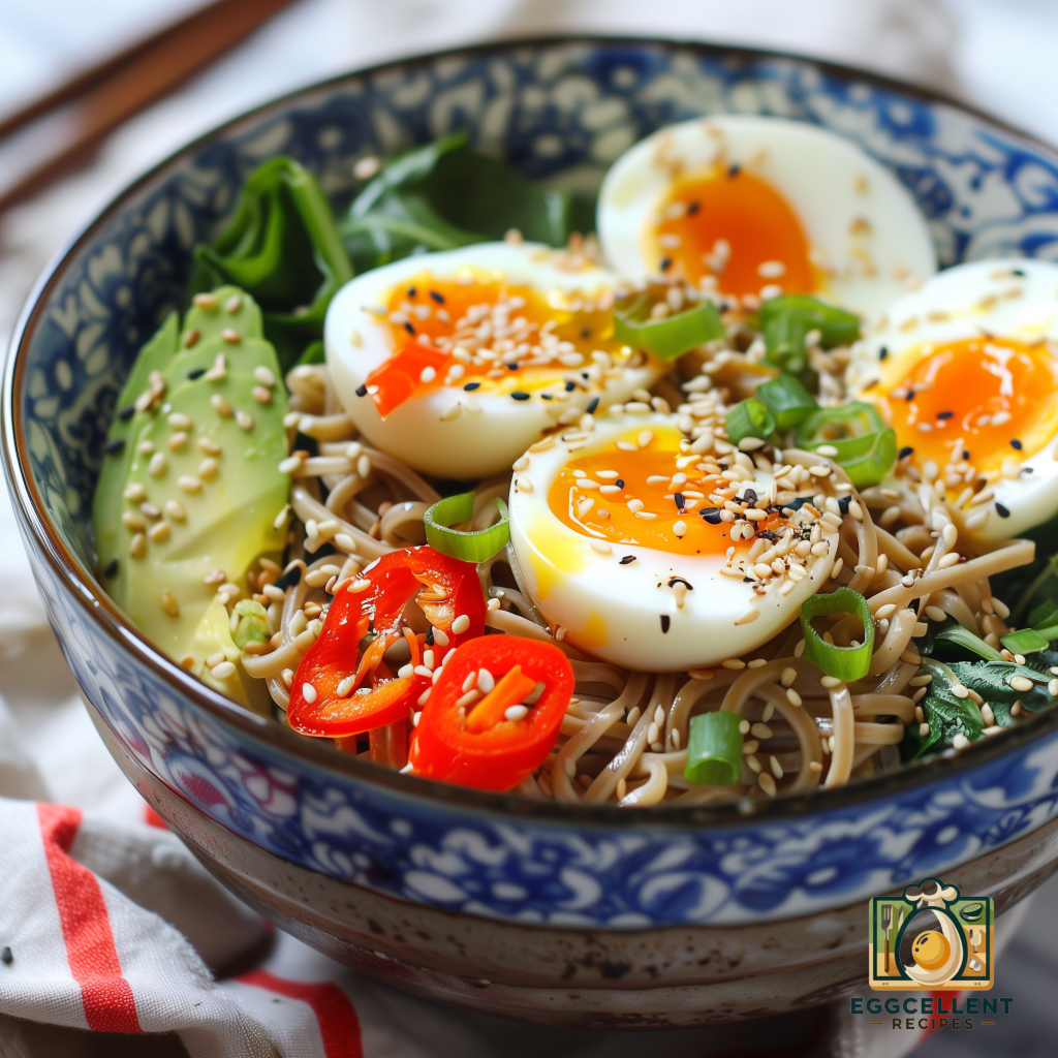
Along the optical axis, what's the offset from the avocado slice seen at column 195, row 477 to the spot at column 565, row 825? Approximately -6.6 cm
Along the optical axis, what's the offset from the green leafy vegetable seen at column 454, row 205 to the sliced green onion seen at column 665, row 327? Approximately -5.5 cm
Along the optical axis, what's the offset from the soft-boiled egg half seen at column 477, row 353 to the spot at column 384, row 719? Approximately -3.9 cm
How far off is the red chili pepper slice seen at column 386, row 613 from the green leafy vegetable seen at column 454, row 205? Approximately 11.2 cm
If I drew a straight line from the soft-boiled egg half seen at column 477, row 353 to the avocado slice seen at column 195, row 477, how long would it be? Approximately 5.0 cm
